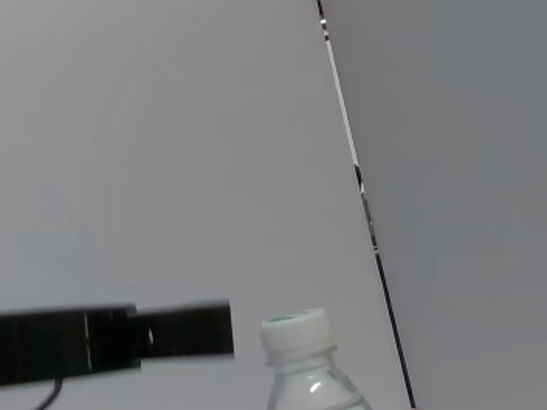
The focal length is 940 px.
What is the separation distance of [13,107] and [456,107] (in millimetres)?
379

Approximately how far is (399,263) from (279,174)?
0.14 m

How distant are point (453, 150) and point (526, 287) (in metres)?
0.13

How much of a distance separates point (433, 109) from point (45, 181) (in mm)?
343

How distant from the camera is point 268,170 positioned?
0.91m

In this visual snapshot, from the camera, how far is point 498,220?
0.77 m

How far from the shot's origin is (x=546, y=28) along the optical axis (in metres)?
0.68

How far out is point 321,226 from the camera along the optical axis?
0.92 m

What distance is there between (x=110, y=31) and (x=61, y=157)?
123 mm

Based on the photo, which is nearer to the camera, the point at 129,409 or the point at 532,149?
the point at 532,149

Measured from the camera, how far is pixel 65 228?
0.83 metres

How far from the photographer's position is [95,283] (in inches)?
32.96

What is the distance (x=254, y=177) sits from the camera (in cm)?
90.0

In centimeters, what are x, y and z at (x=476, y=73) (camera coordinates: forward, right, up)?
(75.7, 16.0, 10.4)

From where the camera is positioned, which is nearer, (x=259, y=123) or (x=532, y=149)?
(x=532, y=149)

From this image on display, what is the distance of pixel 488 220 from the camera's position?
2.570 ft

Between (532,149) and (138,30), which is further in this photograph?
(138,30)

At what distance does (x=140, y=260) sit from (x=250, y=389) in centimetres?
16.3

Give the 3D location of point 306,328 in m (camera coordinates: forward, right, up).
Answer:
(0.417, 0.015, -0.055)

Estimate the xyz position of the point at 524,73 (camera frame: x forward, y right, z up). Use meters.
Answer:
(0.711, 0.186, 0.097)

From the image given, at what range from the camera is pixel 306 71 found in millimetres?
925
